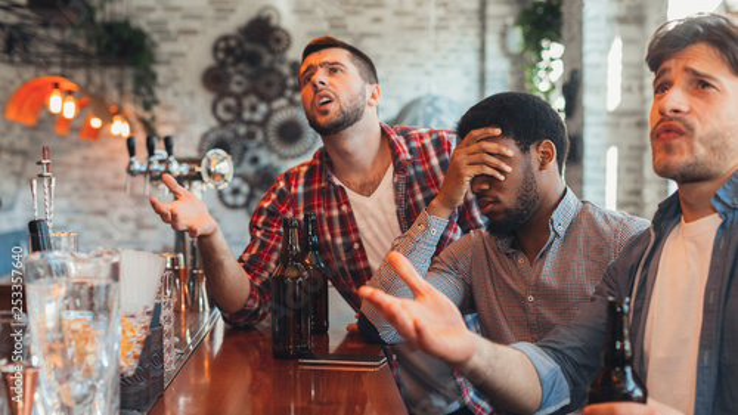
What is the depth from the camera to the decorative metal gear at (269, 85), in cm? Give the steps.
Edge pixels: (258, 96), (282, 75)
True span across the line of sight ≈ 30.0 cm
Apparent span = √((282 − 258)² + (96 − 75)²) = 32 px
Focal length ≈ 680 px
Depth = focal length × true span ÷ apparent span = 680 × 30.0 ÷ 32 = 637.5 cm
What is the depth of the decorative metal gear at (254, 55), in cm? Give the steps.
Edge pixels: (237, 50), (274, 61)
True span across the line of sight ≈ 34.6 cm
Apparent span = √((274 − 237)² + (61 − 50)²) = 39 px
Depth = focal length × true span ÷ apparent span = 680 × 34.6 ÷ 39 = 603.3 cm
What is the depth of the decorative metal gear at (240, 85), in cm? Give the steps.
Edge pixels: (228, 83), (250, 83)
True span across the line of sight ≈ 20.1 cm
Apparent span = 250 − 228 = 22 px
Depth = focal length × true span ÷ apparent span = 680 × 20.1 ÷ 22 = 621.3 cm
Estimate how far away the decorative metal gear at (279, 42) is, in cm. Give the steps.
Edge pixels: (279, 27), (279, 53)
True span across the line of sight ≈ 24.0 cm
Apparent span = 53 − 27 = 26 px
Depth = focal length × true span ÷ apparent span = 680 × 24.0 ÷ 26 = 627.7 cm
